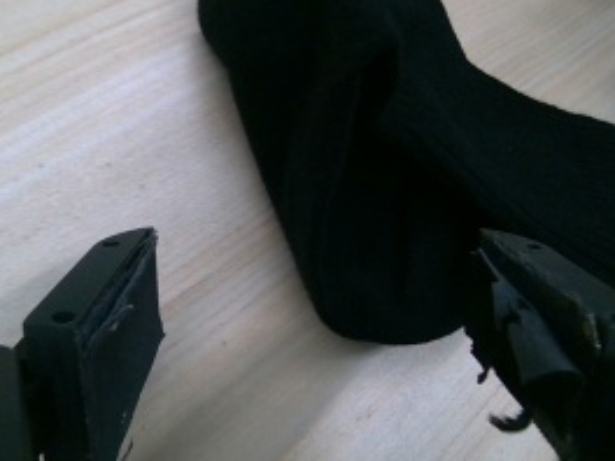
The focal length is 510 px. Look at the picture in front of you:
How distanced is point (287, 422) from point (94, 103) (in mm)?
95

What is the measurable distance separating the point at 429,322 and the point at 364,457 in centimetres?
3.7

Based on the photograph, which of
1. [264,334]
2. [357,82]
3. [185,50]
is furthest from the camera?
[185,50]

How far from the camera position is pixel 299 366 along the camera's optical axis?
0.404 ft

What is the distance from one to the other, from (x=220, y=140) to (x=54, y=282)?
0.06 m

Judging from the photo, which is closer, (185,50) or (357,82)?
(357,82)

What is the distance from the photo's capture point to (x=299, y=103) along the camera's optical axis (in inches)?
4.67

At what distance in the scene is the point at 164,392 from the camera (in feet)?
0.36

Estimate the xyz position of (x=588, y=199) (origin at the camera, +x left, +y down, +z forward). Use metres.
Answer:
(-0.083, -0.009, 0.156)

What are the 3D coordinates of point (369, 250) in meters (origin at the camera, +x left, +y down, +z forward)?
(-0.015, 0.005, 0.123)

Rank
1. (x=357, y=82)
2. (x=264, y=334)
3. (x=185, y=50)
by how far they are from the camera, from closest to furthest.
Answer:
(x=357, y=82), (x=264, y=334), (x=185, y=50)

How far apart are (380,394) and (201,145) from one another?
0.08 m

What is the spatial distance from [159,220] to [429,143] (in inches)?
2.62

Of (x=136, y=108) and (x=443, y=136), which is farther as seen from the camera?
(x=136, y=108)

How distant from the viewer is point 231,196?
0.13 m

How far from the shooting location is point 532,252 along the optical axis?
0.09 meters

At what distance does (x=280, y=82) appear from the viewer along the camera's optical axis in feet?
0.40

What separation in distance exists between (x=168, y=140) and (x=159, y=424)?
0.234 feet

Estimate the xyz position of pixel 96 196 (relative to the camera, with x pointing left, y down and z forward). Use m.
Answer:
(0.052, -0.008, 0.121)

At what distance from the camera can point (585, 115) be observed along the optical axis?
177mm

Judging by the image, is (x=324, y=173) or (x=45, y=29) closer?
(x=324, y=173)

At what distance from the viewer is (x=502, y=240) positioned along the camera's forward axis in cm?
9.4

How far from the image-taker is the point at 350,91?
0.10 m
